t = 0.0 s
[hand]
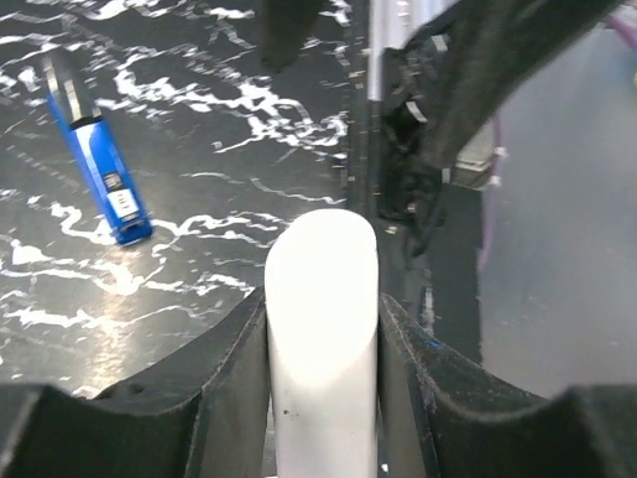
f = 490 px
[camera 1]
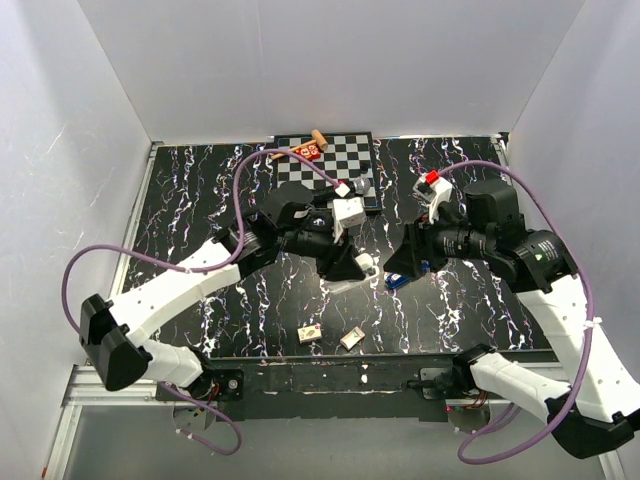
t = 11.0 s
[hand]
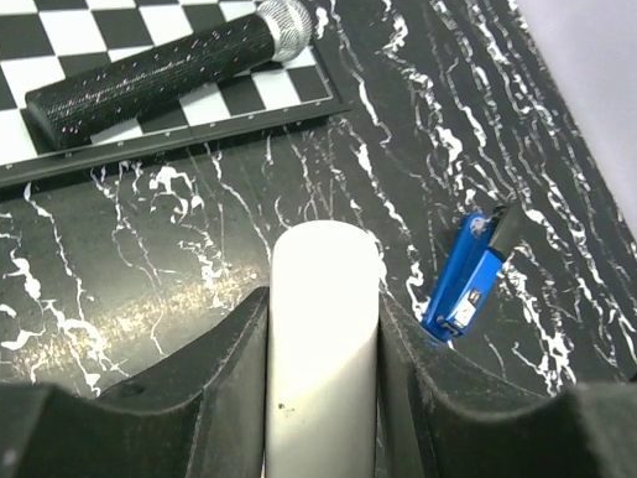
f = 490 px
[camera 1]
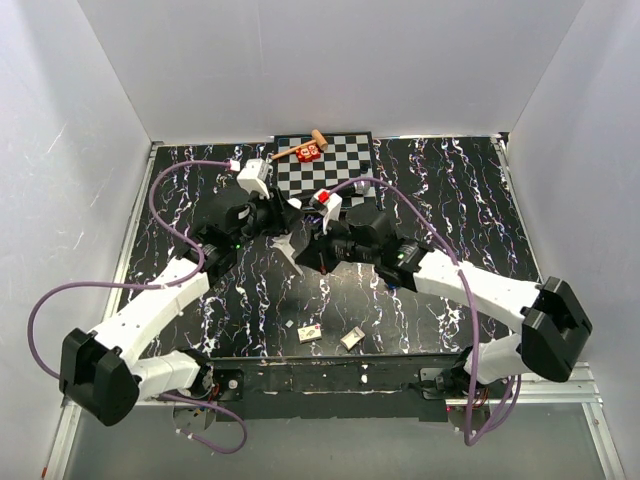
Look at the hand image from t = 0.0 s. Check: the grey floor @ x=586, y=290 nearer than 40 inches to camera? yes
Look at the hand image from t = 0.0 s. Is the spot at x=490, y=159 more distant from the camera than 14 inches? yes
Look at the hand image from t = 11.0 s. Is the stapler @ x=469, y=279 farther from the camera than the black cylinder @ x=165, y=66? yes
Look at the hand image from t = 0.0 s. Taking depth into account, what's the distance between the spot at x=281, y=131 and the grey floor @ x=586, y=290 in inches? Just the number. 14.2
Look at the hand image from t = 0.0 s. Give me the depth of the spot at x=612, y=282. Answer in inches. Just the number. 20.4
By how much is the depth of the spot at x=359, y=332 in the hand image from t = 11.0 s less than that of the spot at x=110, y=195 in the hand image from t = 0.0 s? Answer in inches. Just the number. 9.7
